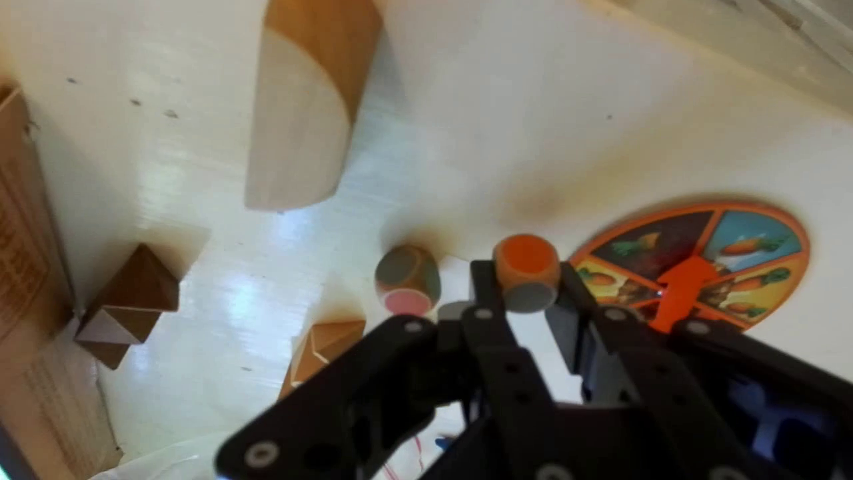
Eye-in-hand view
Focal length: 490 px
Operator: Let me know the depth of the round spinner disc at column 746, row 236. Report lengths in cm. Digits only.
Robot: 16.5
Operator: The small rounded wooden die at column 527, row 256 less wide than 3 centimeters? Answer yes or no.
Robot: yes
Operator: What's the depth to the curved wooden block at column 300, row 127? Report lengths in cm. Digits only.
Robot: 11.4
